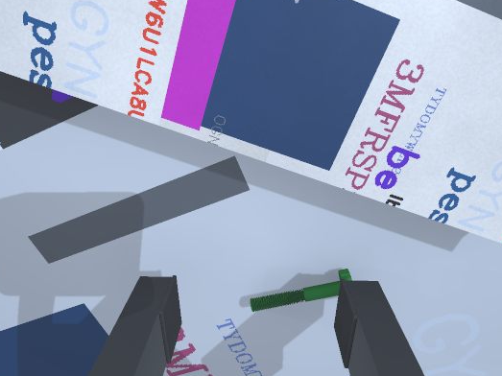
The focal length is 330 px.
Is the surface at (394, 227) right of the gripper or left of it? Right
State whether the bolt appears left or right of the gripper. Right
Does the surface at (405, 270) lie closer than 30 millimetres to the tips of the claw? No
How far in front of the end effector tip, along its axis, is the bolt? Around 12 millimetres
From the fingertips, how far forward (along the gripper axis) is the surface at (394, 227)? Around 21 millimetres
